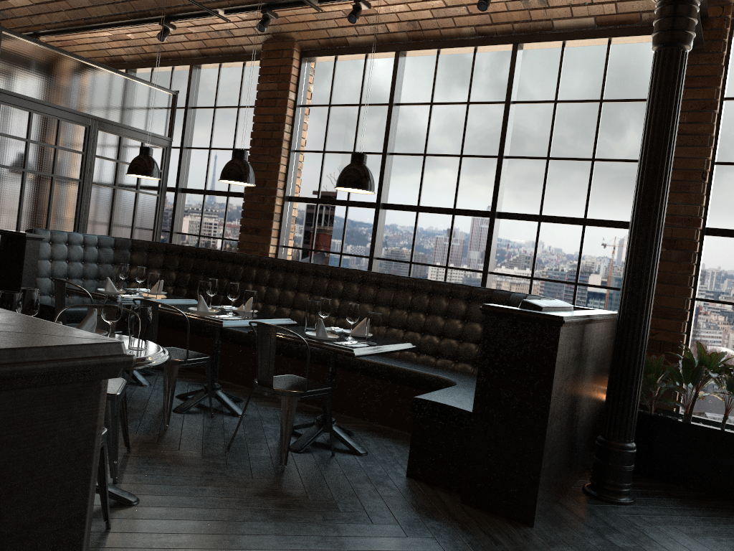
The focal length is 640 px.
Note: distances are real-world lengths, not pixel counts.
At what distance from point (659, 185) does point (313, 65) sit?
428 centimetres

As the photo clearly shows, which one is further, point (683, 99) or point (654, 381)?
point (683, 99)

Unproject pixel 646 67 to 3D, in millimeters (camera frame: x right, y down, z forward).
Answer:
(2319, -1729, 5279)

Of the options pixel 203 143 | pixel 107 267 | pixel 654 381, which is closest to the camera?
pixel 654 381

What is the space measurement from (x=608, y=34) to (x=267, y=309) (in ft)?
13.1

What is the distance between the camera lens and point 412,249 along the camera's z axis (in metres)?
6.31

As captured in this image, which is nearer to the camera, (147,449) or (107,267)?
(147,449)

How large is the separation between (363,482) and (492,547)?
0.93 metres

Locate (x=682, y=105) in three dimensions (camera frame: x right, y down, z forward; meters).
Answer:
(2.45, -1.32, 4.94)

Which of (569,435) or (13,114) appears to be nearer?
(569,435)

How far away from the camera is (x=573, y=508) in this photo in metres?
3.81

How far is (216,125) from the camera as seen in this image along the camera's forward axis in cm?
776

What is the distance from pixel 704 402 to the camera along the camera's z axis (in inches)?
195

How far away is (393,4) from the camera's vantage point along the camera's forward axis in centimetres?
592

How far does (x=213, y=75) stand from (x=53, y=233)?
111 inches

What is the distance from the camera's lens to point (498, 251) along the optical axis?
19.2 feet

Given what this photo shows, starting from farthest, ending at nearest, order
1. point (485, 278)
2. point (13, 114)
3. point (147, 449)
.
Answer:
point (13, 114), point (485, 278), point (147, 449)

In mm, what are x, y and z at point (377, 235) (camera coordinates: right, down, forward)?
(106, -405, 6463)

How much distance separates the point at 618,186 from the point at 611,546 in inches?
122

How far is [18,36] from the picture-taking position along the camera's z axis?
619 cm

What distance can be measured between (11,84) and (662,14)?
5.78 m

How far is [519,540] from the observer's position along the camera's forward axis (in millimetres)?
3241

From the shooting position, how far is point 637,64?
5314mm
